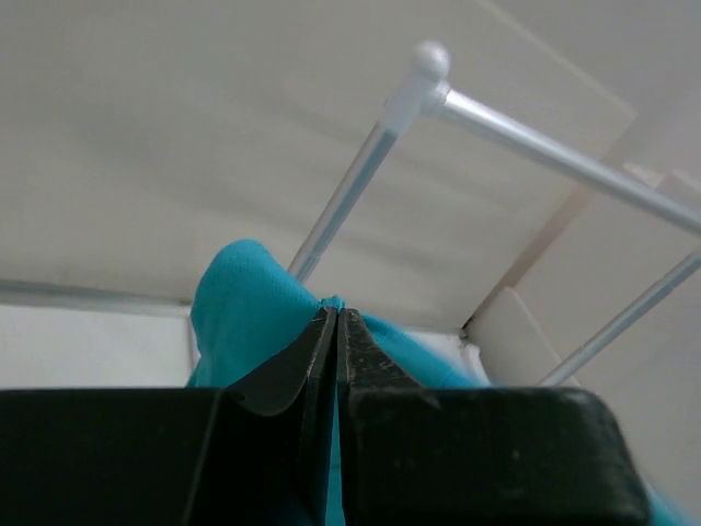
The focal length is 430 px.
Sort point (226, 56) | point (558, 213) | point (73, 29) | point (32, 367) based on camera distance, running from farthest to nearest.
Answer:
point (558, 213) > point (32, 367) > point (226, 56) > point (73, 29)

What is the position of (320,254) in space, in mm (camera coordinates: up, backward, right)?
(13, -392, -30)

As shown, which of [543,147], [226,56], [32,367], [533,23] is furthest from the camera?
[533,23]

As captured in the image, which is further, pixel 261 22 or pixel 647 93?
pixel 647 93

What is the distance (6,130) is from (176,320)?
1.038 feet

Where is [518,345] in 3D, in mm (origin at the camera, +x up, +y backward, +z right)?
(-163, -907, 350)

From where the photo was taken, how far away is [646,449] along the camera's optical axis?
2.236ft

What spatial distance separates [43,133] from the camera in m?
0.45

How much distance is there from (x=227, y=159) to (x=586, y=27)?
1.731 ft

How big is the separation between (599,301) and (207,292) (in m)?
0.79

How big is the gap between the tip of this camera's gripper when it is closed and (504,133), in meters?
0.27

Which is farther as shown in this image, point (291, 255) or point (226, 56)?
point (291, 255)

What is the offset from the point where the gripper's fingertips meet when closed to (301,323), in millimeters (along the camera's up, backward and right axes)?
(-3, -1, -12)

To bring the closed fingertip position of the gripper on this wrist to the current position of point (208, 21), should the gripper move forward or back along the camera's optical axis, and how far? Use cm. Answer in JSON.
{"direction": "forward", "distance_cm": 28.1}

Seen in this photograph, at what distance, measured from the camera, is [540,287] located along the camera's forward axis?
34.68 inches

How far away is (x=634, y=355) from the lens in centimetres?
71.6

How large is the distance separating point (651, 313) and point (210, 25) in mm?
765

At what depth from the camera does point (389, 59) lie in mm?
524

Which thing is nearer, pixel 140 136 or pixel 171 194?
pixel 140 136

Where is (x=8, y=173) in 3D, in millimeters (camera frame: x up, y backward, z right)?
(106, -472, -385)

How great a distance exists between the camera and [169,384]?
0.57 metres

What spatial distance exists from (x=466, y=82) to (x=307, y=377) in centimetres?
59.0

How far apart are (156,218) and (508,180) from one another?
564 mm

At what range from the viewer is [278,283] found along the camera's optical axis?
0.525 feet

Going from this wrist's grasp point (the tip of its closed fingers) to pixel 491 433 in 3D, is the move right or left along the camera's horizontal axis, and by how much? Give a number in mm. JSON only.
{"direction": "right", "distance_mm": 16}

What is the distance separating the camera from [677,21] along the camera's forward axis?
63.0 cm

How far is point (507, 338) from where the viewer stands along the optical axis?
3.053 ft
